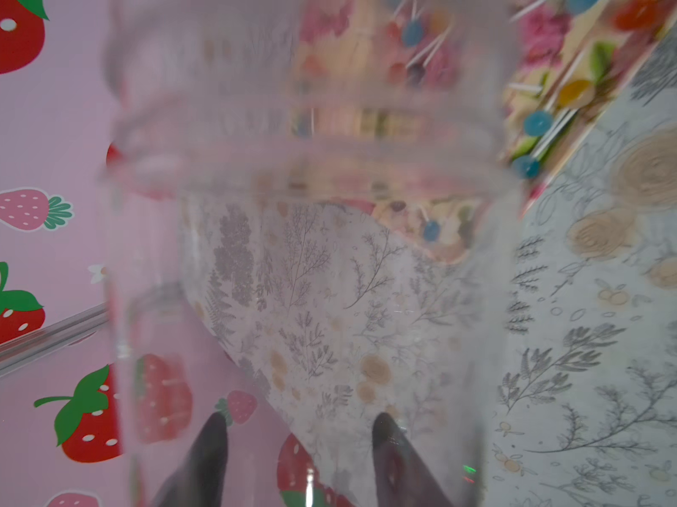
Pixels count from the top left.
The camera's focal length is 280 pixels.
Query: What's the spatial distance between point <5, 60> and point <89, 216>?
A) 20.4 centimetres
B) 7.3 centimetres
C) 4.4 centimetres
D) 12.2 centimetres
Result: A
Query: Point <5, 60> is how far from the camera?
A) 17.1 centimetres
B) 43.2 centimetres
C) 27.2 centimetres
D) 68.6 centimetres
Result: C
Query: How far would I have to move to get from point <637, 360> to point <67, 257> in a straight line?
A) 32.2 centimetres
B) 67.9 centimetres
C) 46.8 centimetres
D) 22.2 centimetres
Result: B
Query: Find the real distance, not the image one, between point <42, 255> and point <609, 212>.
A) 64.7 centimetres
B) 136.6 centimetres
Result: A
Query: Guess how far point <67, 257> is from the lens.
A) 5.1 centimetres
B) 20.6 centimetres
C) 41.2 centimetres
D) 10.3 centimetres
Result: C
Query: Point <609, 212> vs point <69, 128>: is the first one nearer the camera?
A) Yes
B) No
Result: A
